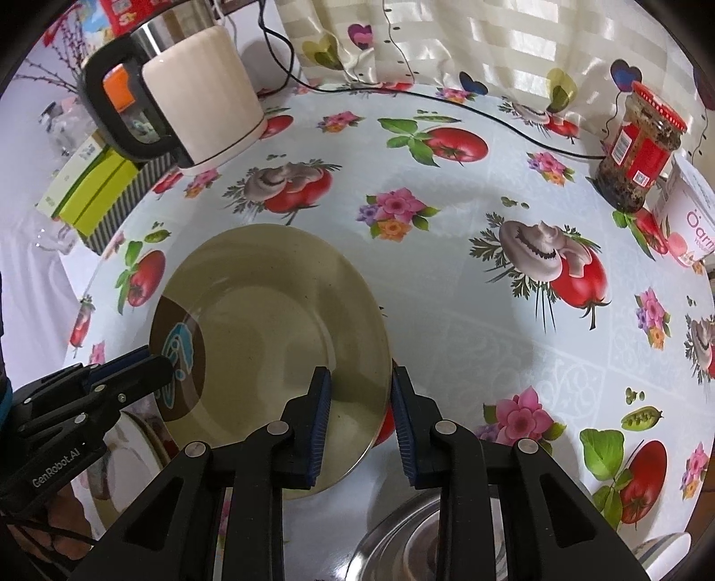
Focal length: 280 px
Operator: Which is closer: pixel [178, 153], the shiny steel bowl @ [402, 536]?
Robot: The shiny steel bowl @ [402, 536]
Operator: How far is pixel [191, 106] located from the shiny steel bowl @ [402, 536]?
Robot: Roughly 42.1 cm
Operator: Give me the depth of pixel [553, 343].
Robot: Roughly 14.1 cm
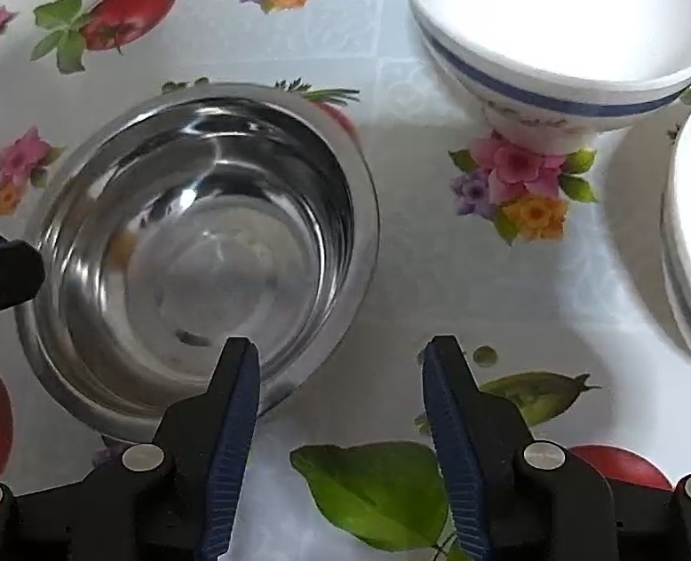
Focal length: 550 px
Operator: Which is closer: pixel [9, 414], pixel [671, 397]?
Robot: Pixel [671, 397]
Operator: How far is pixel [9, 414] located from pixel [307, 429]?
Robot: Roughly 12.7 cm
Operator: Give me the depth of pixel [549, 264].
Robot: Roughly 18.4 cm
